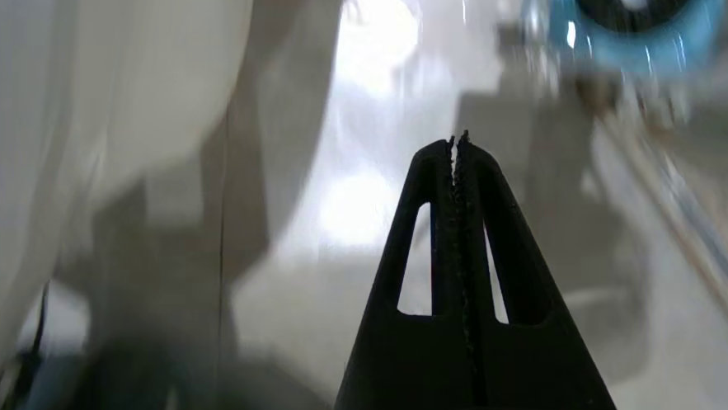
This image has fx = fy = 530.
1. Estimate the distance between the camera and the surface at (506, 131). Answer in a sentence.
The z-distance from the camera to the surface at (506, 131) is 509 mm.
2. Would you say the surface at (629, 362) sits under 400 mm away from the camera?
Nope.
3. Is the gap between the camera and the surface at (541, 107) smaller than 880 mm?
Yep.
4. the depth at the surface at (461, 49)? Answer in a sentence.
The depth of the surface at (461, 49) is 489 mm.
5. What's the distance to the surface at (382, 115) from the camera position? Answer in a sentence.
The camera's distance to the surface at (382, 115) comes out to 520 mm.
6. For this image, is the surface at (677, 289) less than 1000 mm away from the camera?
Yep.
7. how far away is the surface at (364, 140) from the camera in this shot
Answer in a sentence.
From the lens, the surface at (364, 140) is about 531 mm away.
